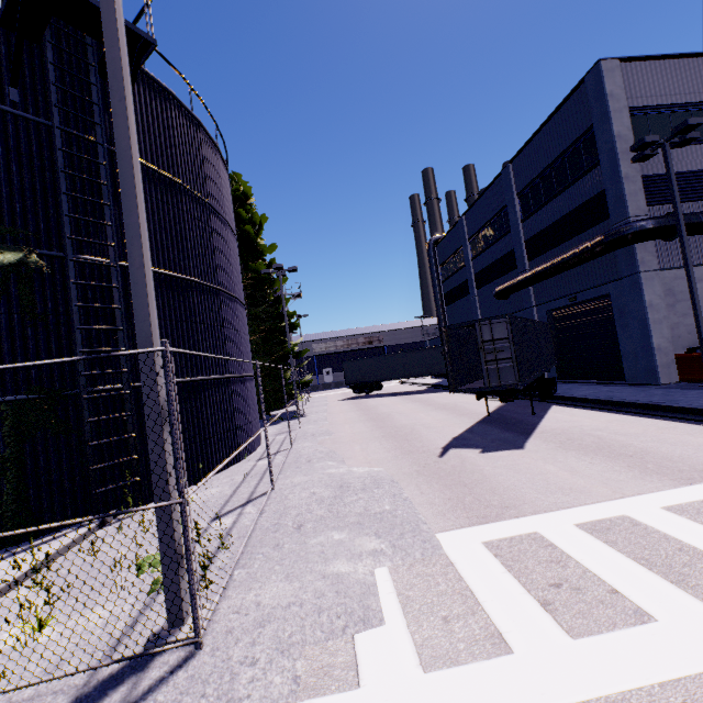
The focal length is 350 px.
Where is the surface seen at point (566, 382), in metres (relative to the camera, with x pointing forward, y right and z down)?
(21.33, 13.03, 1.90)

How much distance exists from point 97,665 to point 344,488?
5.01m

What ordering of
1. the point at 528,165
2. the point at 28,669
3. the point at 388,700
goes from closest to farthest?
the point at 388,700
the point at 28,669
the point at 528,165

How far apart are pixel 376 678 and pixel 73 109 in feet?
40.8

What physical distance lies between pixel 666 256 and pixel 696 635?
60.9ft

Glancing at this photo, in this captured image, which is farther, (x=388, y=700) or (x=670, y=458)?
(x=670, y=458)

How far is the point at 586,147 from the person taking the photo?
18.0 m

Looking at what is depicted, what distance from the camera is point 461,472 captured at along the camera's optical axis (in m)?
8.09

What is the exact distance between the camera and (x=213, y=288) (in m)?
12.0

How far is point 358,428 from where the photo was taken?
16.0 meters

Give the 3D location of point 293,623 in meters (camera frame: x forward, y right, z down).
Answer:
(3.80, -0.62, 2.94)

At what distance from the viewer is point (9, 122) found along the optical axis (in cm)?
758

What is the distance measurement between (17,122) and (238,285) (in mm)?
7842

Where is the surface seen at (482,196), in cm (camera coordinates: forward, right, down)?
(2844, 1062, -1257)

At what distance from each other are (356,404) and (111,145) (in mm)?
21270

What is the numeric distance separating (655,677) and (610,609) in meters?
0.77

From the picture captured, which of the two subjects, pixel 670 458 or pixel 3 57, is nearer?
pixel 670 458

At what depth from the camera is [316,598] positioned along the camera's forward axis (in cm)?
412

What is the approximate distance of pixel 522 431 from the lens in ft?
36.9

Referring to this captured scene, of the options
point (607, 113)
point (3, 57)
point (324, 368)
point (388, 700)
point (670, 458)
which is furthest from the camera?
point (324, 368)

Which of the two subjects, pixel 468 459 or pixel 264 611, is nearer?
pixel 264 611

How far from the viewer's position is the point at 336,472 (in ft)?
29.9

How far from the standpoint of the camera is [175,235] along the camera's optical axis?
34.8 ft
